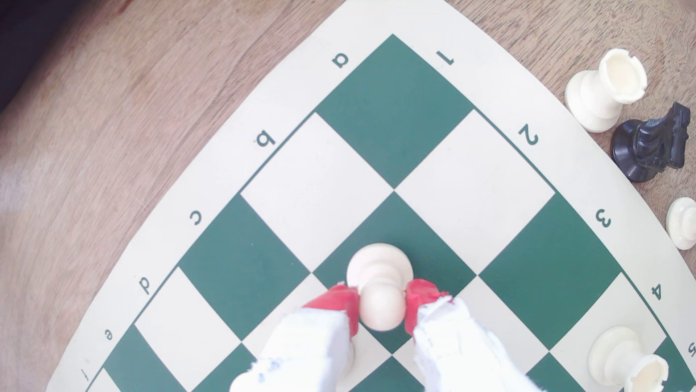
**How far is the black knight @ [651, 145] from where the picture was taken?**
About 0.106 metres.

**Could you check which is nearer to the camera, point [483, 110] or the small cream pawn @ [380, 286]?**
The small cream pawn @ [380, 286].

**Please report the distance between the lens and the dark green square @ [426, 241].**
About 0.138 metres.

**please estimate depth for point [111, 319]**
About 0.158 metres.

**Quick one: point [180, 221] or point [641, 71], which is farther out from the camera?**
Point [180, 221].

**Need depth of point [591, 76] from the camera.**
About 0.114 metres.

